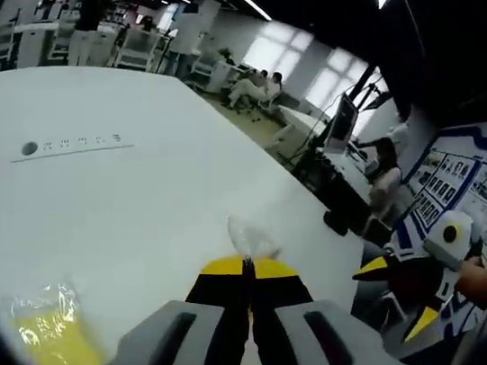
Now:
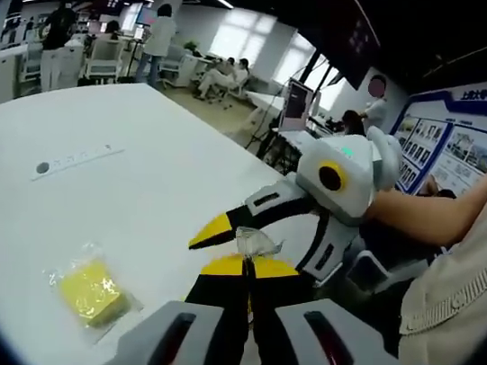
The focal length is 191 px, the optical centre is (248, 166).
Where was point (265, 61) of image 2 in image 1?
[297, 78]
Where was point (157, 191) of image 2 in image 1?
[170, 209]
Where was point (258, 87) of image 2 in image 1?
[288, 104]
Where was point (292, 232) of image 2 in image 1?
[334, 278]
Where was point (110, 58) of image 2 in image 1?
[141, 50]
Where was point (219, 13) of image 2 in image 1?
[256, 24]
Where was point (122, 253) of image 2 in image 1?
[107, 296]
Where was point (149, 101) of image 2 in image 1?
[177, 95]
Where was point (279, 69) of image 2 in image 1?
[311, 88]
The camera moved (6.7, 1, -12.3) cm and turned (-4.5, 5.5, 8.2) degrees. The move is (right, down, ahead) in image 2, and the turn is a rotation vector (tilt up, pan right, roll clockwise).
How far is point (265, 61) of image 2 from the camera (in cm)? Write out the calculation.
In image 1: (297, 78)
Lens distortion: too large to triangulate
Depth by eye ≈ 434.4 cm
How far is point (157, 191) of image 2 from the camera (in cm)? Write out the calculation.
In image 1: (170, 209)
Lens distortion: too large to triangulate
Depth by eye ≈ 40.7 cm
